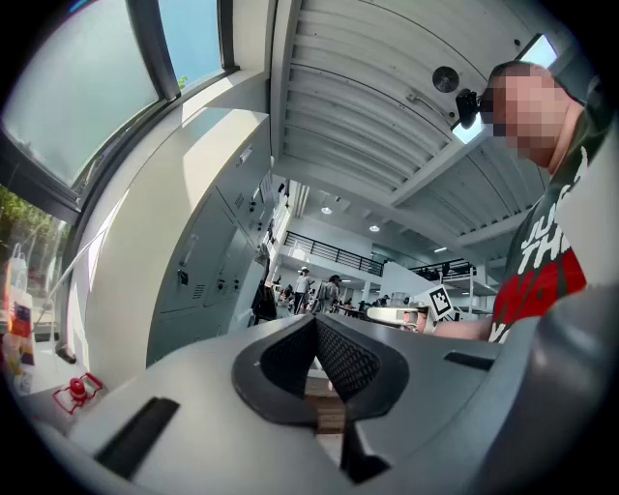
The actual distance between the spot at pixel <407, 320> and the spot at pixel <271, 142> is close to 2.176 m.
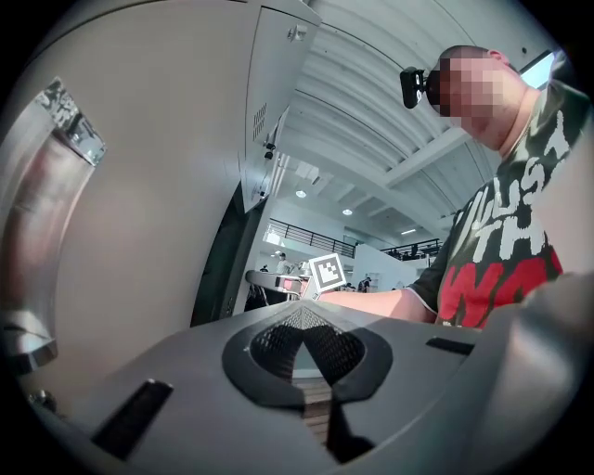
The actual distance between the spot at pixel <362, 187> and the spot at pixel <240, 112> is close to 2.125 m.
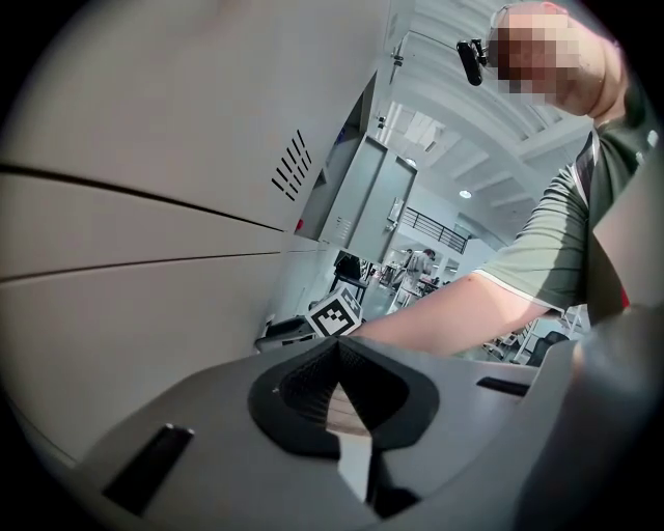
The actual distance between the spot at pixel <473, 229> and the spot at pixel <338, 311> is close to 7.984 m.
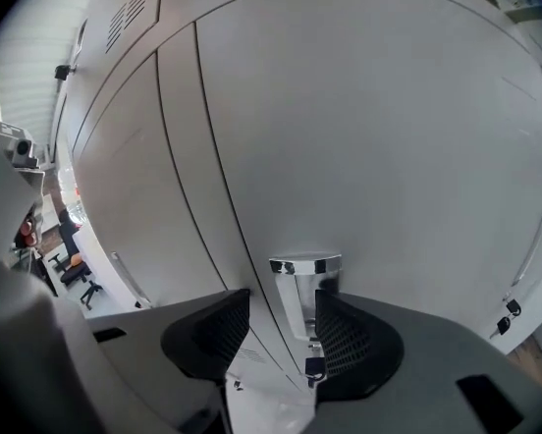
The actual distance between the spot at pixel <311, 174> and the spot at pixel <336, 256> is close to 0.048 m.
